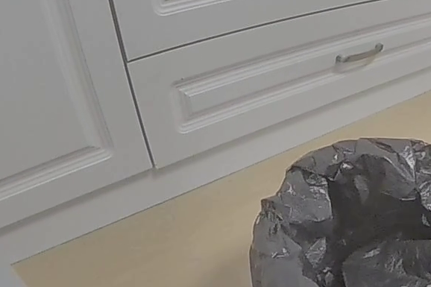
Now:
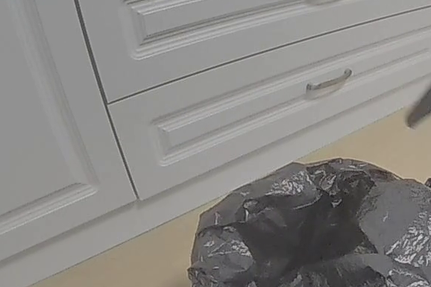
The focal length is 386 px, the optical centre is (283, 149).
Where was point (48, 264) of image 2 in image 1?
[55, 232]
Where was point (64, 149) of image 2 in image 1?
[78, 109]
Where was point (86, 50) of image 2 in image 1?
[107, 2]
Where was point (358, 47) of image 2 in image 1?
[390, 21]
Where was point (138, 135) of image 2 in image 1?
[157, 98]
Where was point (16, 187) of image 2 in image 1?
[25, 148]
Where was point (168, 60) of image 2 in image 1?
[194, 18]
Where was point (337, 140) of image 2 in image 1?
[364, 118]
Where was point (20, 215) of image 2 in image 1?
[28, 178]
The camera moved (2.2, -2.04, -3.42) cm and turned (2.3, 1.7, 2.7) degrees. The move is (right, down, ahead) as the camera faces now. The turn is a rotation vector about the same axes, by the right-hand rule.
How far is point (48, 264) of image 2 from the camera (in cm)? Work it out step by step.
Same point in image 1: (55, 232)
Lens distortion: too large to triangulate
Estimated depth ≈ 56.0 cm
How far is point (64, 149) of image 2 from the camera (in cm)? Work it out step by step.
Same point in image 1: (78, 109)
Lens distortion: too large to triangulate
Estimated depth ≈ 49.0 cm
